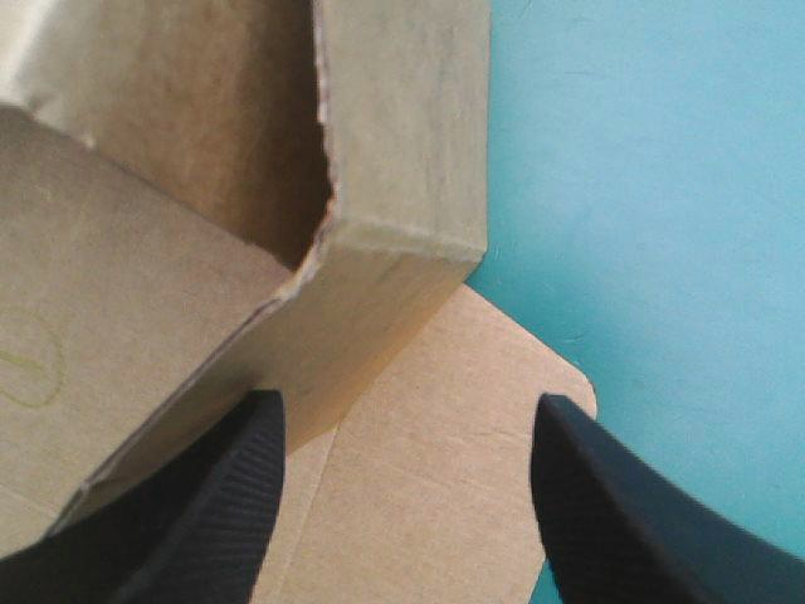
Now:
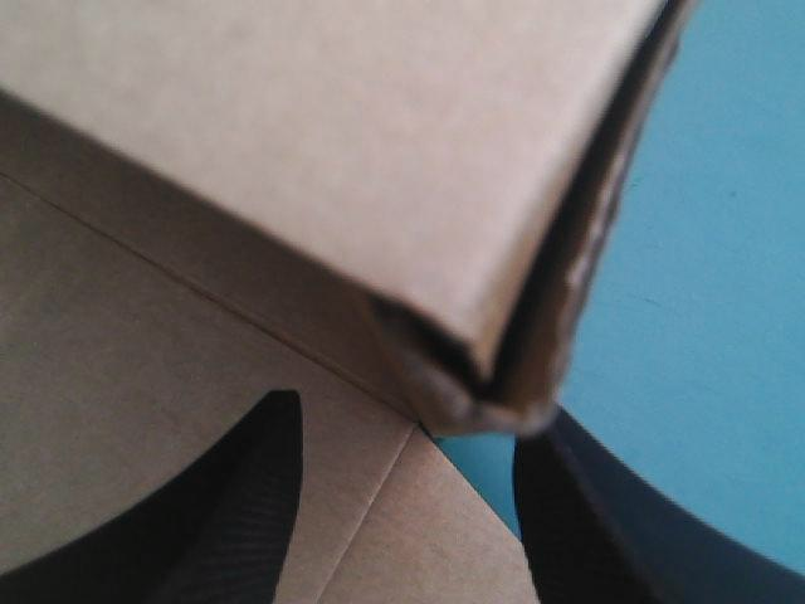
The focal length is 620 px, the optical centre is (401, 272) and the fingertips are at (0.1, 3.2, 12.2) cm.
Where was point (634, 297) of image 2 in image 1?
[570, 73]
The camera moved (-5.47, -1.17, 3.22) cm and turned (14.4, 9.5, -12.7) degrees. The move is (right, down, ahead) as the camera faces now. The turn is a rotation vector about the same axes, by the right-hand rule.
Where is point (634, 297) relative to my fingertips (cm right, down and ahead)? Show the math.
Same point in image 1: (570, 73)
Lens distortion: small
With the camera's turn undone = (570, 73) rotated by (-14.4, -9.5, 12.7) degrees = (479, 266)
Disparity in x = 479 - 634 = -155 px
Pixels from centre = 479 - 401 = 78 px
Depth = (focal length · move right - pixels from centre · move ahead) / disparity = (620 · (-5.47) - 78 · 3.22) / (-155) = (-3391.4 - 251.16) / (-155) = -3642.56 / (-155) = 23.5 cm
Right of the camera = (x - centre x) · depth / focal length = (634 - 401) · 23.5 / 620 = 8.8 cm
Down from the camera = (y - centre y) · depth / focal length = (297 - 272) · 23.5 / 620 = 0.9 cm
Offset = (right, down, depth) - fingertips = (8.8, 0.9, 23.5) - (0.1, 3.2, 12.2) = (8.7, -2.3, 11.3) cm
Would closing now pinch that exact spot? no
